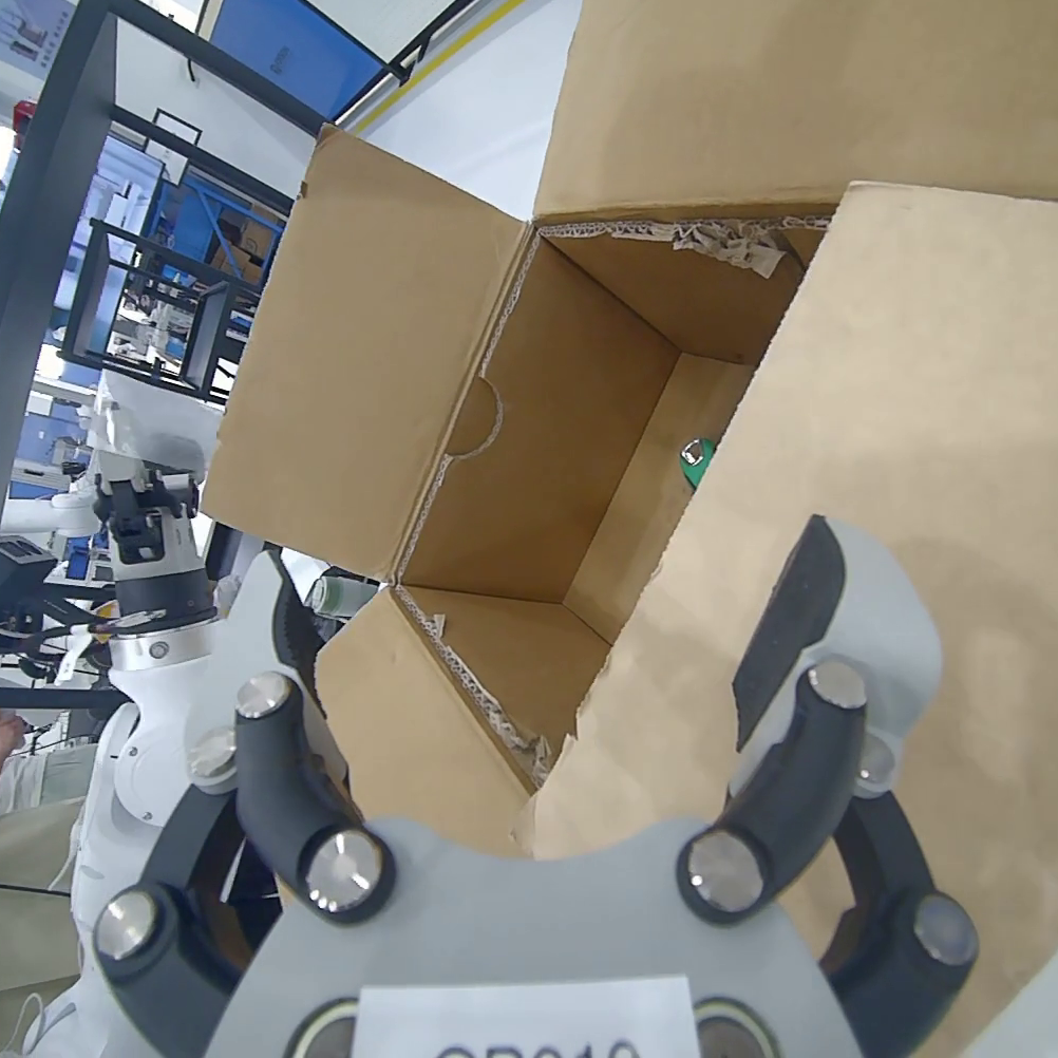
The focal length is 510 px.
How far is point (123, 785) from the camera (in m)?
0.331
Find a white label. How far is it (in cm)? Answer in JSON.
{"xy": [601, 1017], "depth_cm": 5.3}
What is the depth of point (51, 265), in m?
0.640
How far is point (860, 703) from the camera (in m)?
0.072
